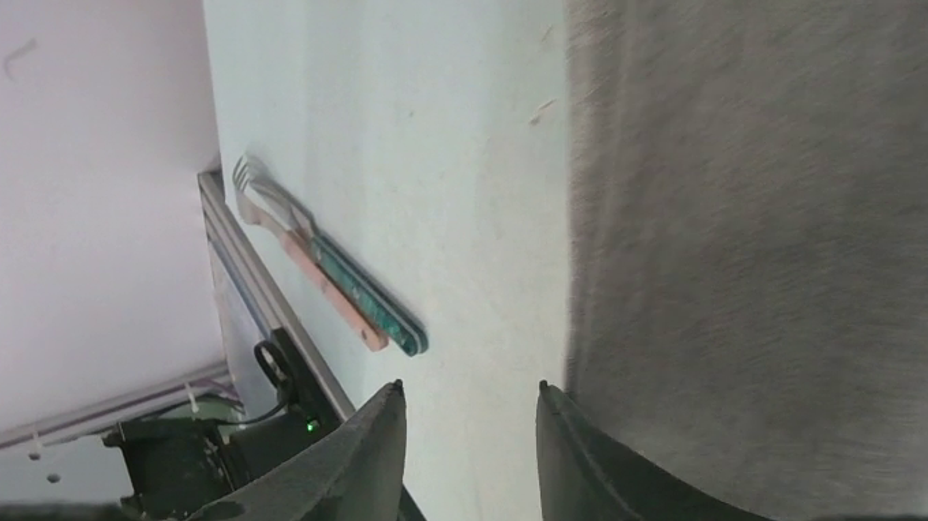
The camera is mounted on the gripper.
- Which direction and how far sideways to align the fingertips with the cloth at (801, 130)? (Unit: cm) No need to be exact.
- 6 cm to the right
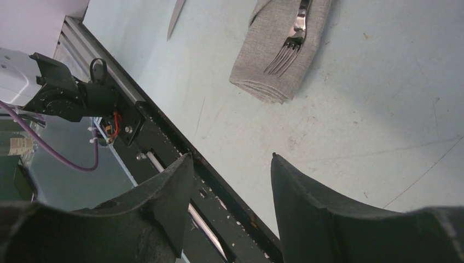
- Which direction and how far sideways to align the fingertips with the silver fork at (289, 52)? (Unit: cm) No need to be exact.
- 6 cm to the right
